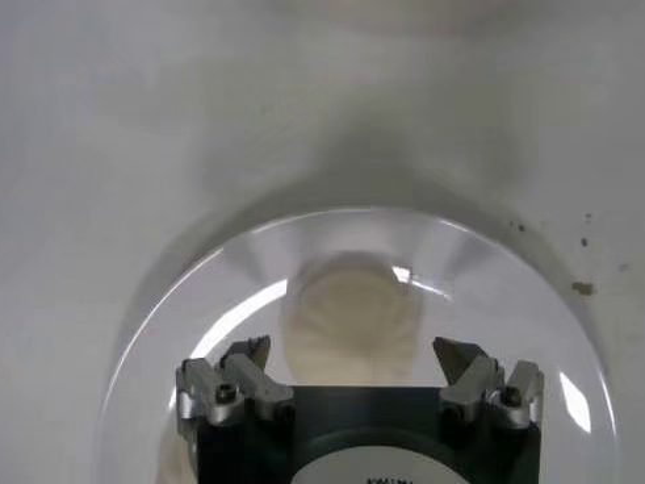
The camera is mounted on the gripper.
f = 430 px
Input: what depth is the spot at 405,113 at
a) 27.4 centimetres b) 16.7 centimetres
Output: a
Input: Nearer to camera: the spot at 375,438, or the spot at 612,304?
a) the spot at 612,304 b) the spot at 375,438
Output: b
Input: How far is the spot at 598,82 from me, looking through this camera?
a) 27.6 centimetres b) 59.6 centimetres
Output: a
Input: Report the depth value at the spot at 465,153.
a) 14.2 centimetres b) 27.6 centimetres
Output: b
